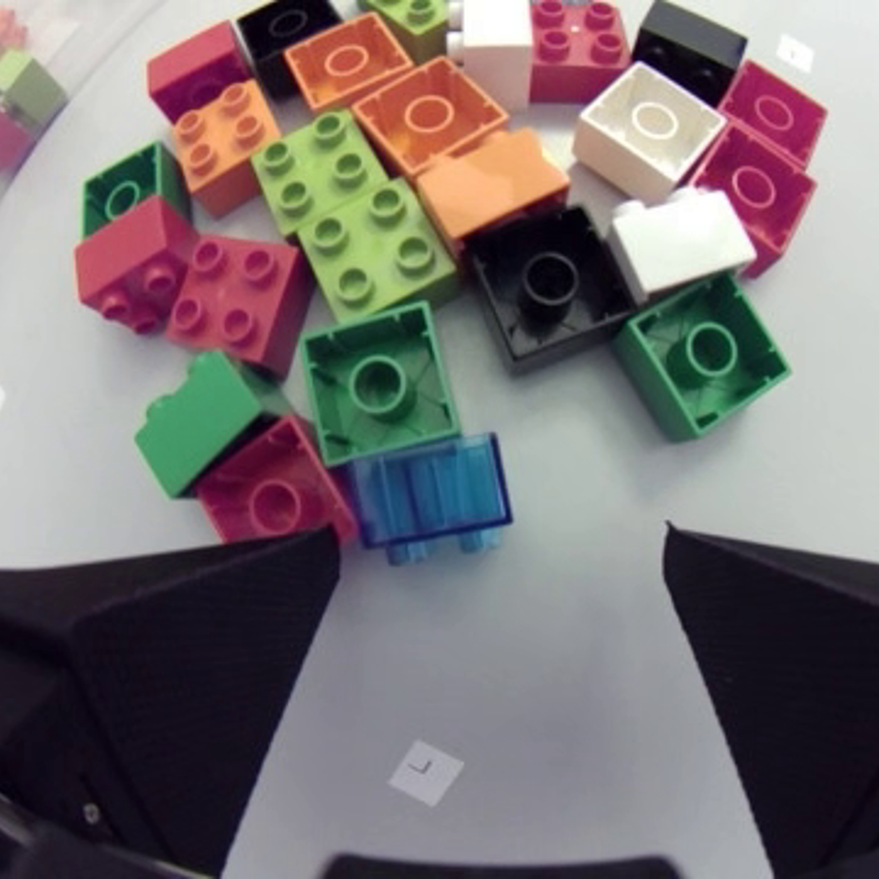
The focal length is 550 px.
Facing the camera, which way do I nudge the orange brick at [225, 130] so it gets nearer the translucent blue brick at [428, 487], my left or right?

left

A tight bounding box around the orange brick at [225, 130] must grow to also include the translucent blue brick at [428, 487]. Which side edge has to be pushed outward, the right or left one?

right

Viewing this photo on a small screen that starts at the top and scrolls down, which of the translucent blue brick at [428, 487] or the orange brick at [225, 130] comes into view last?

the translucent blue brick

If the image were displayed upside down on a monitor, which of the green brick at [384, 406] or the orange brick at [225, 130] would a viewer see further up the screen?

the green brick

